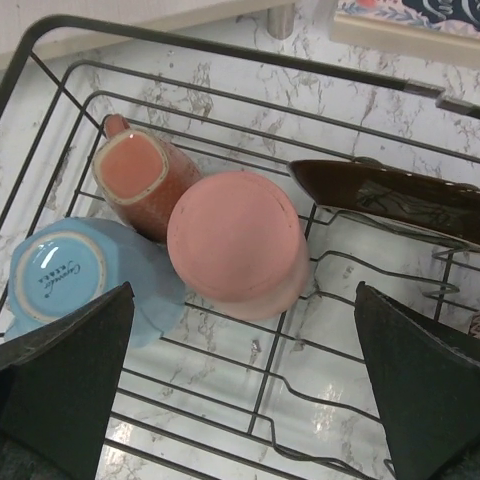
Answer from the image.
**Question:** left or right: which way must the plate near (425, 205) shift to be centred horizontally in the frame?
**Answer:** left

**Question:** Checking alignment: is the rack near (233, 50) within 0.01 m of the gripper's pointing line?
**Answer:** No

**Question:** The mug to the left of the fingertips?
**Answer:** Yes

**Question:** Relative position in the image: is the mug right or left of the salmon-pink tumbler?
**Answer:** left

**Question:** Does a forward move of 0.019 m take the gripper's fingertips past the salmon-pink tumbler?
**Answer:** No

